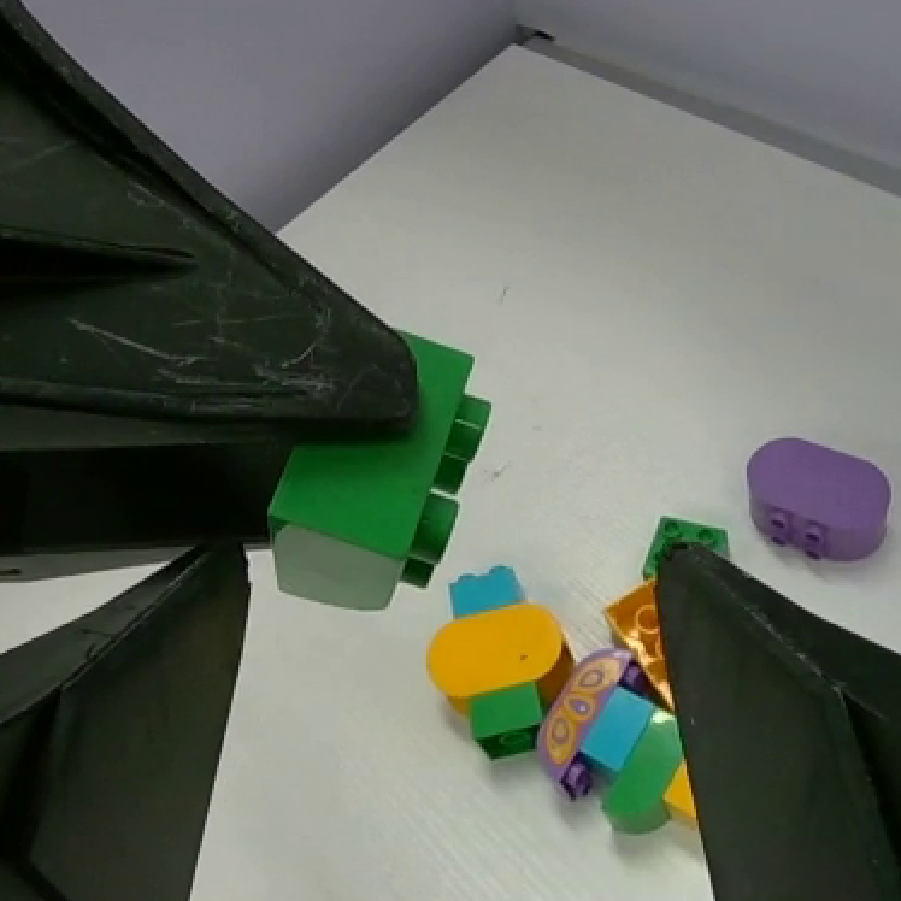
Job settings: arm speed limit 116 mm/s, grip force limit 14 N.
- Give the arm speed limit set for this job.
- The arm speed limit is 116 mm/s.
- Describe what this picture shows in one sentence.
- Black gripper fingers are in the foreground, with a green toy brick at the tip of one, above a pale surface where purple, orange, blue and green toy bricks are lying.
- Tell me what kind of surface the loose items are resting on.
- They are resting on a flat, white or pale surface with a few small marks.
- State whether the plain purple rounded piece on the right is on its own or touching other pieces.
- It is on its own, not touching any other piece.
